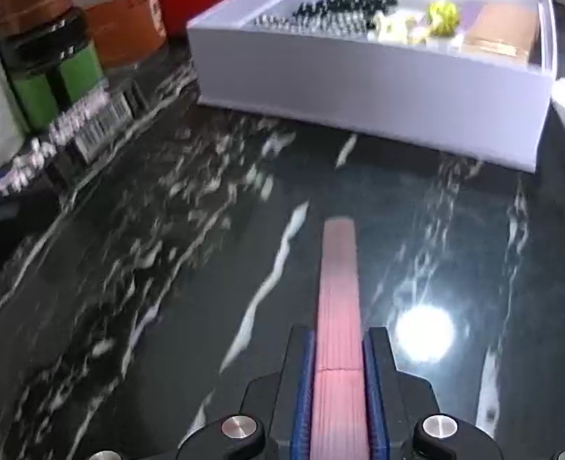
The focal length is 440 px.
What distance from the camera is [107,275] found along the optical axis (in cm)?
20.1

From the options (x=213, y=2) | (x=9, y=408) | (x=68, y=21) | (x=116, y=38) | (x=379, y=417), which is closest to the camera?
(x=379, y=417)

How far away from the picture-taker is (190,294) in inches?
7.35

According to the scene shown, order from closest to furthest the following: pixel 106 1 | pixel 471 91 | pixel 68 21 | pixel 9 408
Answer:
pixel 9 408 → pixel 471 91 → pixel 68 21 → pixel 106 1

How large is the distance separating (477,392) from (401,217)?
0.090 m

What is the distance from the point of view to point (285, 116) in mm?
271

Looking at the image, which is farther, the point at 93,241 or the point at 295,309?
the point at 93,241

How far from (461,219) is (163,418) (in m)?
0.155

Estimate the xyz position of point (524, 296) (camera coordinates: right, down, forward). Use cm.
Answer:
(9.8, 2.8, 16.1)

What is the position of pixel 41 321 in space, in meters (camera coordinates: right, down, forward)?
(-0.116, 0.043, 0.186)

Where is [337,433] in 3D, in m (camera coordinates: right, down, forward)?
(0.011, 0.042, 0.085)

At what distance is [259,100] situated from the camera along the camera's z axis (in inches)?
10.69

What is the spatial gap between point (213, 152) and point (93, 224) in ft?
0.264

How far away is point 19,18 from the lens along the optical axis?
25.4 centimetres

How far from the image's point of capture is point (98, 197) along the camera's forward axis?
24.2cm

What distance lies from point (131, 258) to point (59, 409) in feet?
0.265

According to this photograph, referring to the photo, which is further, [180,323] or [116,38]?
[116,38]

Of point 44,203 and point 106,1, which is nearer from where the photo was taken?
point 44,203

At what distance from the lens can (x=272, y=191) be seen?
225 millimetres

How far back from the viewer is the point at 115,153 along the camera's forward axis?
271mm

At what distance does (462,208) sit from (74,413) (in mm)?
195

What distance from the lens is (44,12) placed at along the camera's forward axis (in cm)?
26.1

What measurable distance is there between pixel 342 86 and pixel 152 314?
15.5 centimetres
